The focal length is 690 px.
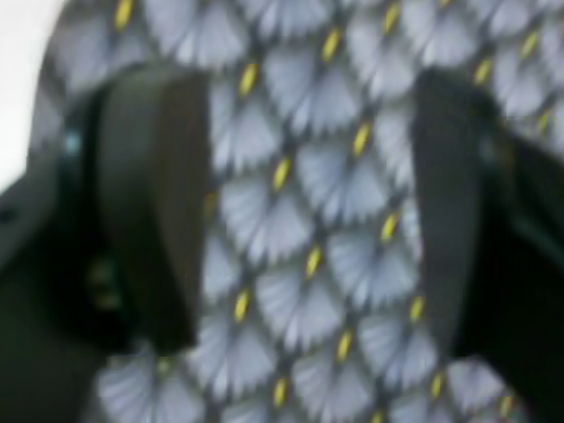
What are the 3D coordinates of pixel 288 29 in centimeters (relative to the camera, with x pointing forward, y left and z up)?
(20.1, -0.2, 5.4)

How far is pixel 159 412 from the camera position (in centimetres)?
20.1

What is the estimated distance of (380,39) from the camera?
213 millimetres

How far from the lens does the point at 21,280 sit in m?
0.078

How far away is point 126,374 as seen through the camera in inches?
7.72

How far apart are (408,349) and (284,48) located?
108 millimetres

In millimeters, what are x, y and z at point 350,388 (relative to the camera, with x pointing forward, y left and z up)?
(226, -23, -57)

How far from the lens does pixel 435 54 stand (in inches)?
8.79

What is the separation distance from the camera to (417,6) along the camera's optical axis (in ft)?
0.715

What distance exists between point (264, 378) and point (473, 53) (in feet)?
0.419

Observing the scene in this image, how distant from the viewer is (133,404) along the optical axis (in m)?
0.198

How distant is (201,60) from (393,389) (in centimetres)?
12.5

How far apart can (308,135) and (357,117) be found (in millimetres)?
17

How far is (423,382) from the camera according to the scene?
0.237 m

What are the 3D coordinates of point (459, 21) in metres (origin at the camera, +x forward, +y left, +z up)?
(0.226, -0.060, 0.064)

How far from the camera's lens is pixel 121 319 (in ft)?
0.315
